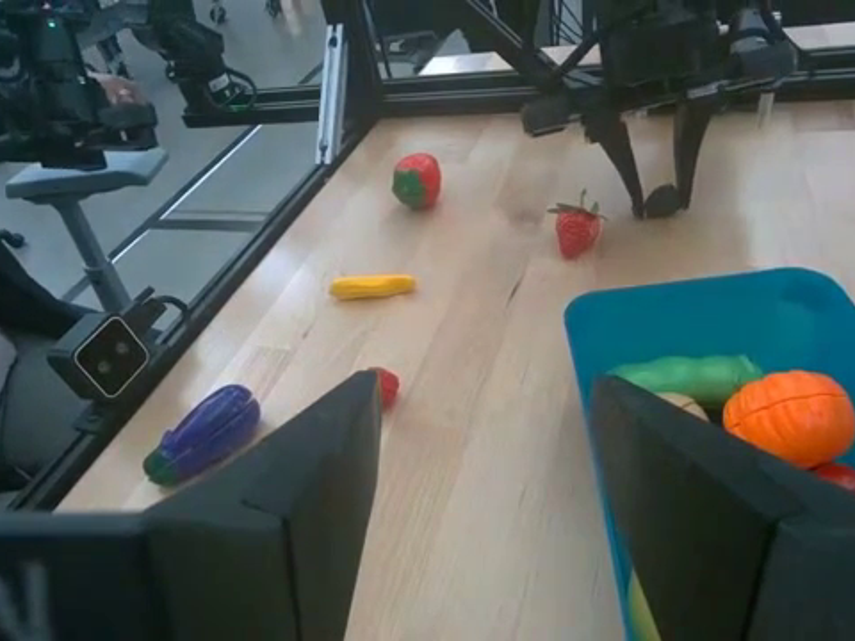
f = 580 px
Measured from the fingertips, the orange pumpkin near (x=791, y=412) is 8 inches away.
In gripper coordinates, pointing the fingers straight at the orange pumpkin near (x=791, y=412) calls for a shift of 6 inches to the right and 3 inches down.
